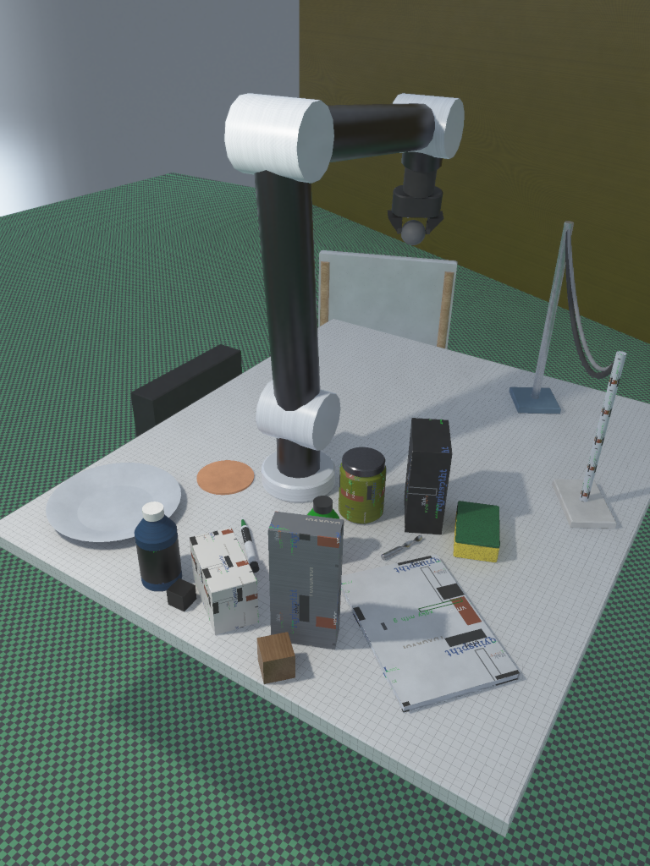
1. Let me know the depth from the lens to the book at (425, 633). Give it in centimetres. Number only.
101
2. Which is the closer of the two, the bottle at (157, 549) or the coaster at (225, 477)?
bottle
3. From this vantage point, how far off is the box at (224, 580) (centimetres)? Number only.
99
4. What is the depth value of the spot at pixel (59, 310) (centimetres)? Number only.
397
